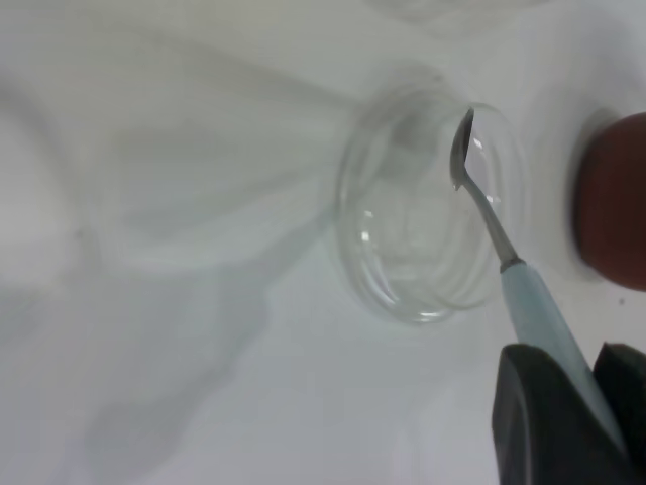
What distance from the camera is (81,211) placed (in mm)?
149

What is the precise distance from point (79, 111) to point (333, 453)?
140 mm

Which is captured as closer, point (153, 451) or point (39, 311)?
point (39, 311)

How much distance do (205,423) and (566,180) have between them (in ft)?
0.711

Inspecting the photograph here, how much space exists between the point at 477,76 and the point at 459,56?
14 mm

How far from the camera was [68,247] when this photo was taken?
0.486ft

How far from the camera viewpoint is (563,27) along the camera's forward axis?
0.291m

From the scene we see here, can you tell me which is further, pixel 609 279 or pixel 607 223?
pixel 609 279

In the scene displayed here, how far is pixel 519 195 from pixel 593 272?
3.50 inches

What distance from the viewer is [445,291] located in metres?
0.251

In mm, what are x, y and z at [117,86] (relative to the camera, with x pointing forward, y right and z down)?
(152, -52, -40)

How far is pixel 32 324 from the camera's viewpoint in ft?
0.475

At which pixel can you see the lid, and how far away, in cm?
(430, 201), 23.7 cm

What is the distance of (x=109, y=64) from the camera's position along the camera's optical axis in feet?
0.492

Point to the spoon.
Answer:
(505, 259)

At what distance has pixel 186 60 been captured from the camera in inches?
6.43

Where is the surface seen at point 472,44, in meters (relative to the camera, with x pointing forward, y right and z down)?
(0.246, 0.056, -0.081)

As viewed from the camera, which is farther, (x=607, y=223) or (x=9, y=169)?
(x=607, y=223)

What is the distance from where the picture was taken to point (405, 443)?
0.803 feet
